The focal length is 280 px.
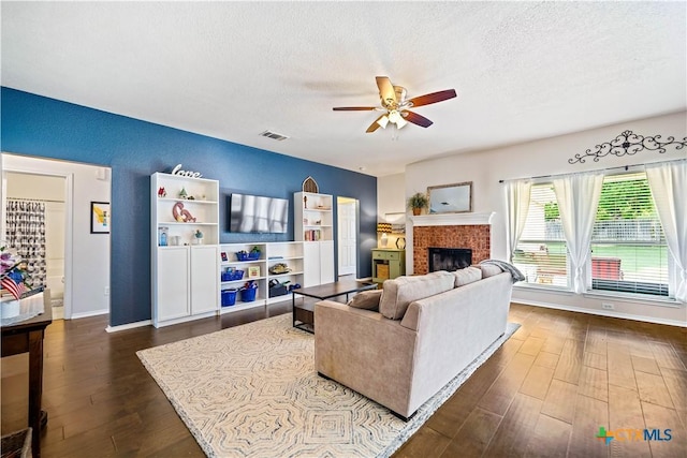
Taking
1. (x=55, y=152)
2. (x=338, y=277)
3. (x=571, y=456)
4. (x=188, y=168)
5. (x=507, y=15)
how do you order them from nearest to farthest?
(x=571, y=456) < (x=507, y=15) < (x=55, y=152) < (x=188, y=168) < (x=338, y=277)

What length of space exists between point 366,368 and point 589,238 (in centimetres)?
428

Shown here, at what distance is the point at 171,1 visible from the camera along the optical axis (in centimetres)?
190

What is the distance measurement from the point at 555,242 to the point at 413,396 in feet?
13.8

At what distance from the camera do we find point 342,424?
1859mm

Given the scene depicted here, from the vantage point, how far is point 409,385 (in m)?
1.85

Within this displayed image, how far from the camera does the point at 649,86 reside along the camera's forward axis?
3.03 m

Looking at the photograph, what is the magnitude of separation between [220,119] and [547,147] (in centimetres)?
508

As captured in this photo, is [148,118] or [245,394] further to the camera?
[148,118]

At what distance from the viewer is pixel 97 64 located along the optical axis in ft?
8.55

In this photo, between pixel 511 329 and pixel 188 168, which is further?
pixel 188 168

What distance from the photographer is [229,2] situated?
1.92m

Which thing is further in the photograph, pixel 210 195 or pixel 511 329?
pixel 210 195

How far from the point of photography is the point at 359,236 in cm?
739

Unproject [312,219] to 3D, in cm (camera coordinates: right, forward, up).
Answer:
(-67, 626, 21)

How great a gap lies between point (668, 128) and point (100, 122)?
7346mm

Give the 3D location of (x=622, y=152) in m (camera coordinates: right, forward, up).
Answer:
(3.99, 4.08, 1.09)

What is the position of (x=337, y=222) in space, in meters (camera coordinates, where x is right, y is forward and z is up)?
(-0.14, 6.84, 0.15)

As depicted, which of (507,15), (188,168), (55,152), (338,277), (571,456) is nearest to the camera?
(571,456)

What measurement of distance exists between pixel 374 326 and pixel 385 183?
6124 mm

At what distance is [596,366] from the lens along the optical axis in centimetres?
265

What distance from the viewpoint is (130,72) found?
2727 millimetres

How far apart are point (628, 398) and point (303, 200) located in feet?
16.3
